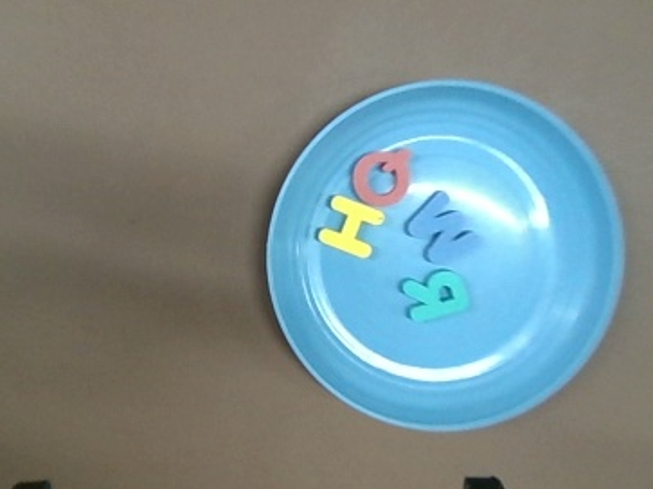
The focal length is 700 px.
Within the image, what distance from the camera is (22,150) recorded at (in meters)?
0.40

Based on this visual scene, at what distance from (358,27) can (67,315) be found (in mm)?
241

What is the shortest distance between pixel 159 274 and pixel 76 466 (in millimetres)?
132

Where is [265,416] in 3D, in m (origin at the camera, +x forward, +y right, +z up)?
(0.422, -0.037, -0.104)

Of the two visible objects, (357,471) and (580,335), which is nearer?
(580,335)

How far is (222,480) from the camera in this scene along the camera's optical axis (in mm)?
426

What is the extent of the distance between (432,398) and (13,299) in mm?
255

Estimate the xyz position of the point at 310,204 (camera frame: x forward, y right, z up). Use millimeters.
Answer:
(398, -10, 23)

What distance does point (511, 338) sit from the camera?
412mm

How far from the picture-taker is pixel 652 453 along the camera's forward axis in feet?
1.40

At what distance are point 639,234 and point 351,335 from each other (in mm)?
179

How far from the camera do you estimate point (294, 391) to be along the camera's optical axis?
42.0 centimetres

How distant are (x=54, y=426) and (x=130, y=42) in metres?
0.24

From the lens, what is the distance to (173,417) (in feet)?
1.38

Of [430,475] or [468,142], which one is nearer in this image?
[468,142]

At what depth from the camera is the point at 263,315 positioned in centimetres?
41.4

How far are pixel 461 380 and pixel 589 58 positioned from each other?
0.20m

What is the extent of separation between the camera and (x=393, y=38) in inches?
15.64

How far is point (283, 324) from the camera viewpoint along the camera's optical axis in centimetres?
39.0

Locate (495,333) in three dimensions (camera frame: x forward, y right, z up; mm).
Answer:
(412, 99, -52)

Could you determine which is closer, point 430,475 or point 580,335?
point 580,335
